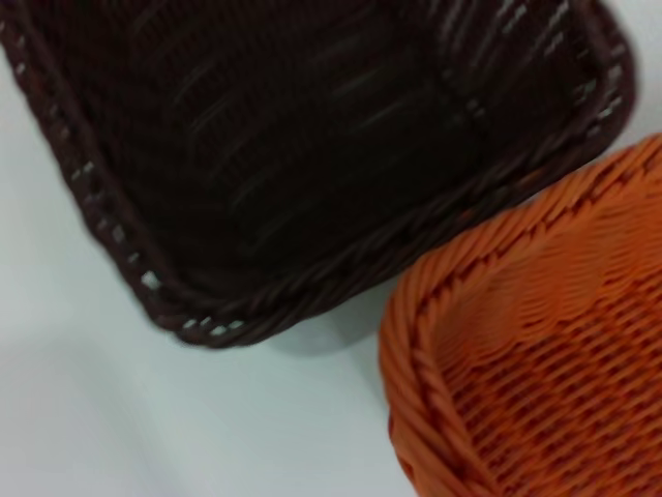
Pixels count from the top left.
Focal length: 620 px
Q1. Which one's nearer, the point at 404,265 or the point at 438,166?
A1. point at 404,265

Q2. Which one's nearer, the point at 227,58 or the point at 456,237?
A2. point at 456,237

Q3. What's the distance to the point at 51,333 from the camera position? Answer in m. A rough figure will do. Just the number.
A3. 0.29

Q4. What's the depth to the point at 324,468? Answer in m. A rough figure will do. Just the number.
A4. 0.28

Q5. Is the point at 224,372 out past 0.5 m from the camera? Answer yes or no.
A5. No.

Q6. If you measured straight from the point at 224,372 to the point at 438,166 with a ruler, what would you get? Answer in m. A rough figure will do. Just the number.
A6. 0.15

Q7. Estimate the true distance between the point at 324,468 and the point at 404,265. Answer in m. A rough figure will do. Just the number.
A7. 0.12

